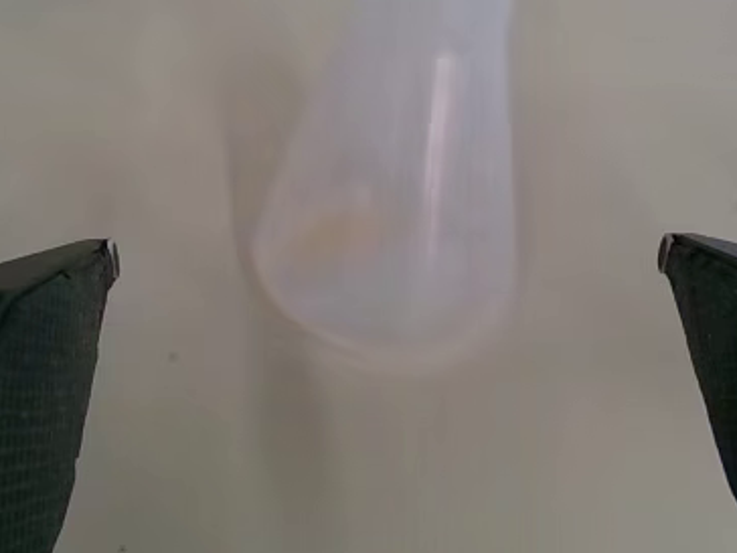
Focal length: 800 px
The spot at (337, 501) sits 21 centimetres from the camera.
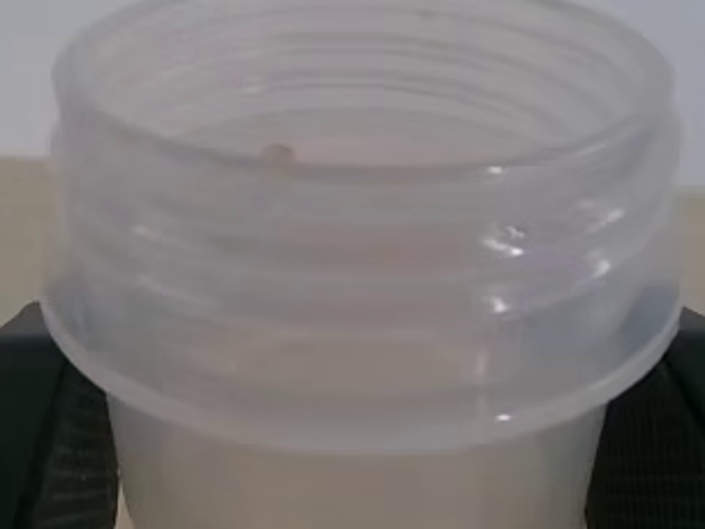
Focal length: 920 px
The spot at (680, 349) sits 7 centimetres from the camera.
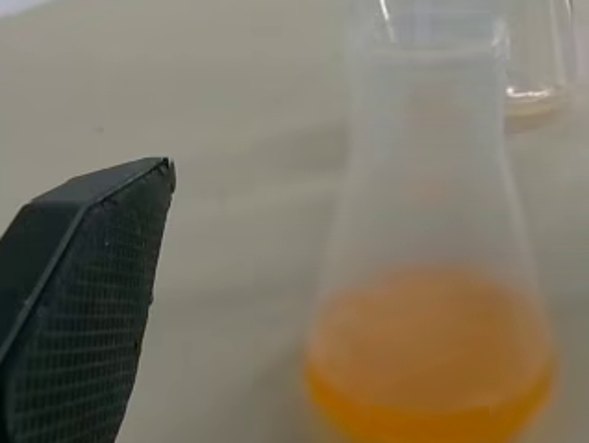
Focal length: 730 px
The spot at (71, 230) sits 7 centimetres from the camera.
